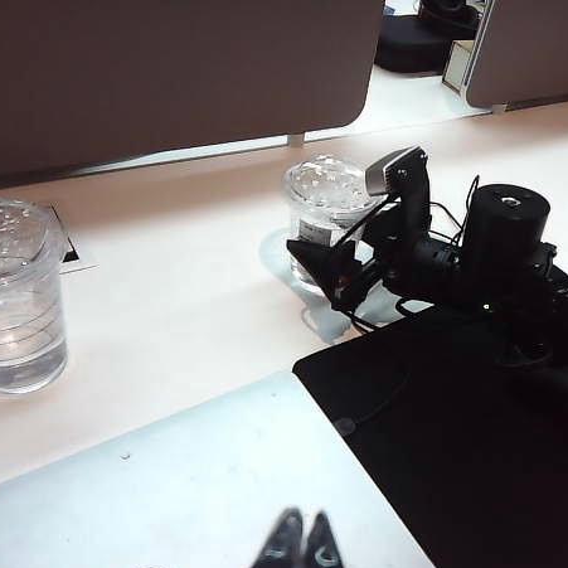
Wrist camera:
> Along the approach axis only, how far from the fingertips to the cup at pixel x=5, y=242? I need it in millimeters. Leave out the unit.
284
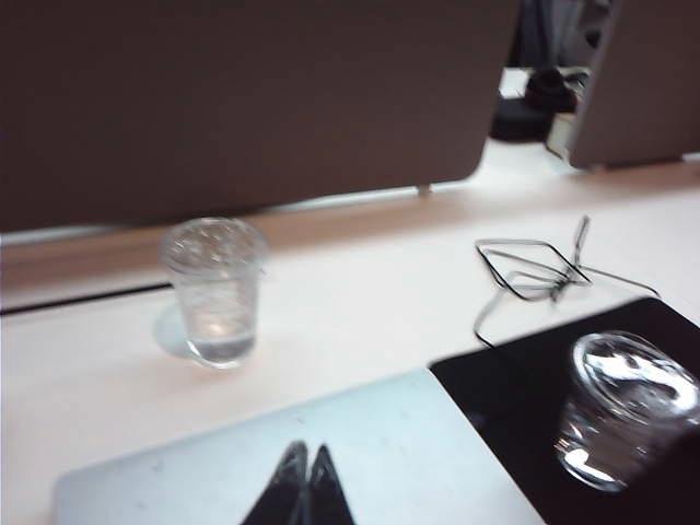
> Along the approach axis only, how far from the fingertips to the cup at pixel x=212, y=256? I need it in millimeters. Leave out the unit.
320
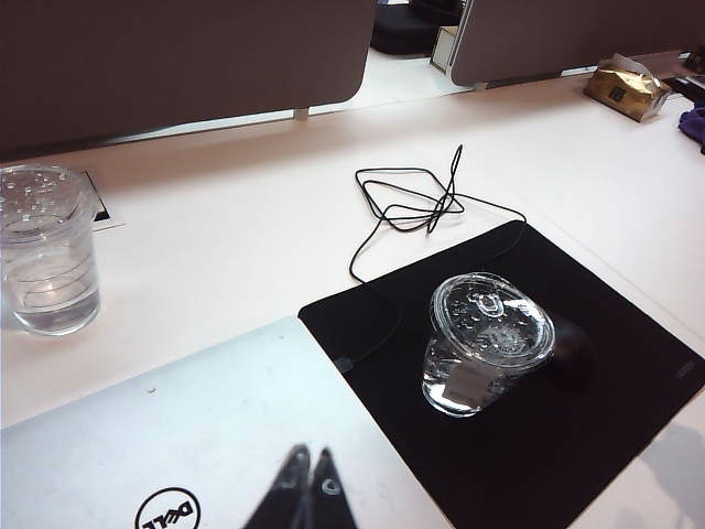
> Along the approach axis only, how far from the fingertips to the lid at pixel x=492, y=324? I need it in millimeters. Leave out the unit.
252
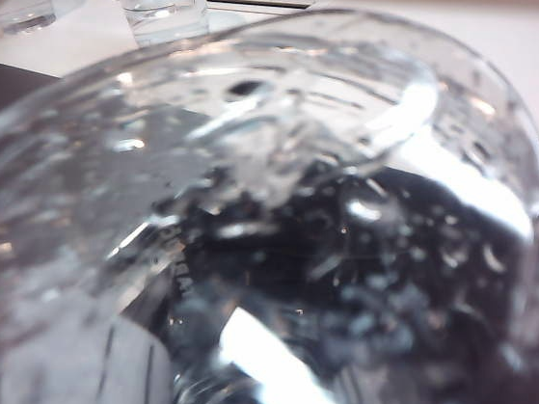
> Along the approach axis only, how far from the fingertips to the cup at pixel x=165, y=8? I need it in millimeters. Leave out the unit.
316
